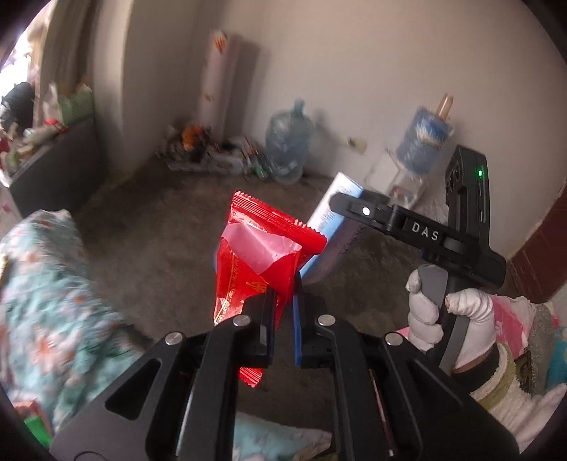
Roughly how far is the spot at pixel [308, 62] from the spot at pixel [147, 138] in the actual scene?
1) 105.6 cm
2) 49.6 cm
1)
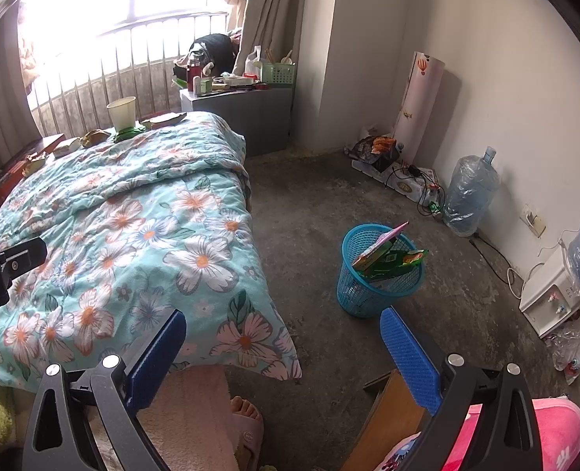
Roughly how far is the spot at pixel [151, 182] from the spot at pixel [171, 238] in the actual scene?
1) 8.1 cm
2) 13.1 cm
2)
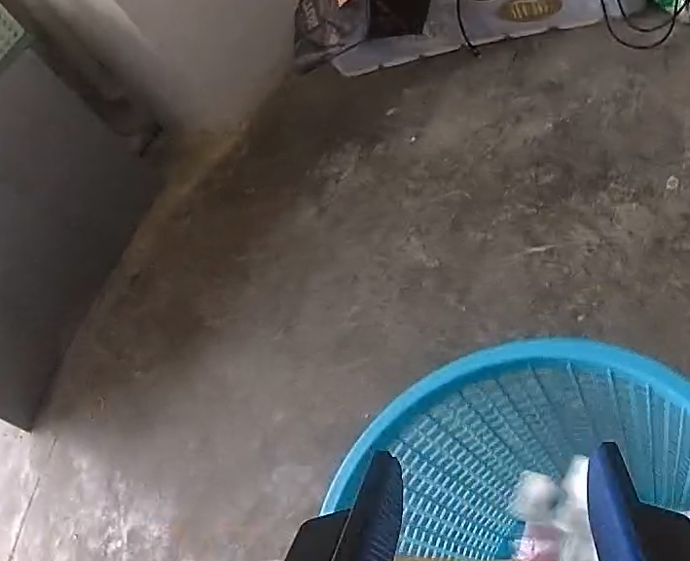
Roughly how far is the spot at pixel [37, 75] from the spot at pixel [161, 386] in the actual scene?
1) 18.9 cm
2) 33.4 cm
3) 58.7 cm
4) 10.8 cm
3)
